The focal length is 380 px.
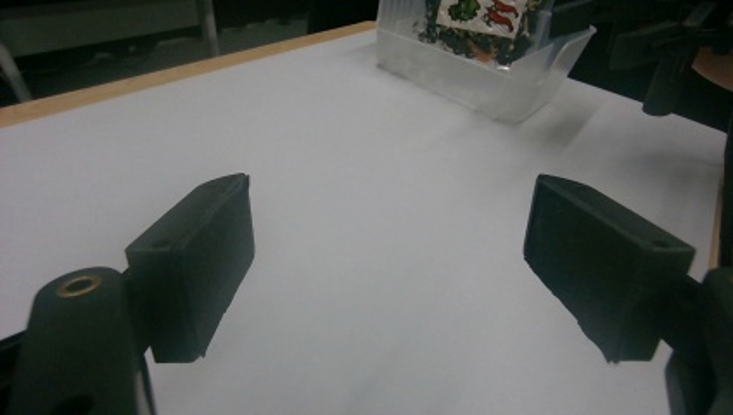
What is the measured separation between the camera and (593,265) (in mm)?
81

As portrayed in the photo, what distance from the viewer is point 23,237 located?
0.756 feet

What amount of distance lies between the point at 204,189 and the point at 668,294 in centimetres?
10.1

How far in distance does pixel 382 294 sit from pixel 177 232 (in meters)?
0.172

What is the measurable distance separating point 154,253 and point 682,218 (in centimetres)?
41.3

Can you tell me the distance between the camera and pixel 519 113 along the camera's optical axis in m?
0.412

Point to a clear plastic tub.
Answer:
(497, 82)

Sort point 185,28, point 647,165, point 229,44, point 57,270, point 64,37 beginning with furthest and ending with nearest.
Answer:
1. point 229,44
2. point 185,28
3. point 64,37
4. point 647,165
5. point 57,270

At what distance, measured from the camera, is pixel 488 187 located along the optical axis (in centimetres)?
33.0

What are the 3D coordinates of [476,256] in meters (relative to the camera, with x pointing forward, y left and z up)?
(0.265, -0.077, -0.035)

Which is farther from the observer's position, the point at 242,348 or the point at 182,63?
the point at 182,63

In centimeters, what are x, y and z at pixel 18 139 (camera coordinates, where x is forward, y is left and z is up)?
(30.2, 28.2, 5.6)

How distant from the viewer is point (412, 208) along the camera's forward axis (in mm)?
296

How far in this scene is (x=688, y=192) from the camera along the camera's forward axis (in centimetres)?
36.5

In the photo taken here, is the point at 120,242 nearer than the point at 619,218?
No

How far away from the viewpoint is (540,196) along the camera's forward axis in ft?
0.318

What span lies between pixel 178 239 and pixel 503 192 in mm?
301

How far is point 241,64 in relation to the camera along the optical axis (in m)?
0.464
